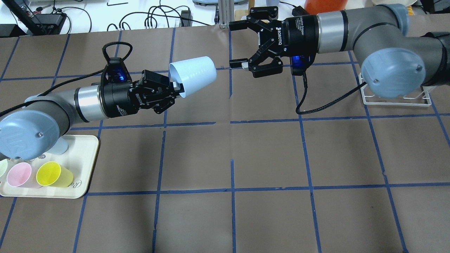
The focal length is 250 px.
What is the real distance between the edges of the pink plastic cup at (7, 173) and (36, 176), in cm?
10.0
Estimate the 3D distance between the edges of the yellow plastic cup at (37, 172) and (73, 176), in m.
0.100
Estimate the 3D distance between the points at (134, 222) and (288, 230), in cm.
47.2
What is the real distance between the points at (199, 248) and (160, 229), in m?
0.134
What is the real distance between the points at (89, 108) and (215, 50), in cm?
64.5
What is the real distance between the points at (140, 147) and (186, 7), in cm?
77.4
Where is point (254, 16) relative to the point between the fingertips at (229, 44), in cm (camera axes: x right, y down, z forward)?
5.2, -6.3, 0.7
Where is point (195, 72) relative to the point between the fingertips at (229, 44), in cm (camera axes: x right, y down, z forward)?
-7.0, 5.9, -1.0
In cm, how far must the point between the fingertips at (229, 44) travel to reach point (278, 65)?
11.7
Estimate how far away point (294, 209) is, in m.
0.749
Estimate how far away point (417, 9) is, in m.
1.152
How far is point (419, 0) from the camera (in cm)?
115.9
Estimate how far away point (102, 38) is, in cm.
109.1
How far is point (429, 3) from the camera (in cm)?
109.9
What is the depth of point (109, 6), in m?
1.288
